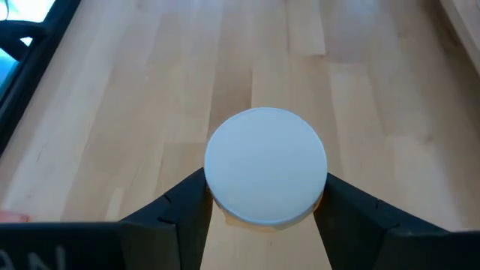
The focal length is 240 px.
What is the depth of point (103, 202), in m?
0.245
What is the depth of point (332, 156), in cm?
24.7
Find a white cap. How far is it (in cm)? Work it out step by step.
Pixel: (265, 157)
Endpoints: (205, 167), (326, 167)
Size in the image = 326 - 205 = 121 px
Physical size: about 4.4 cm
Distance = focal length * physical size / size in the image = 240 * 4.4 / 121 = 8.7 cm
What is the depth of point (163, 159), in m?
0.261
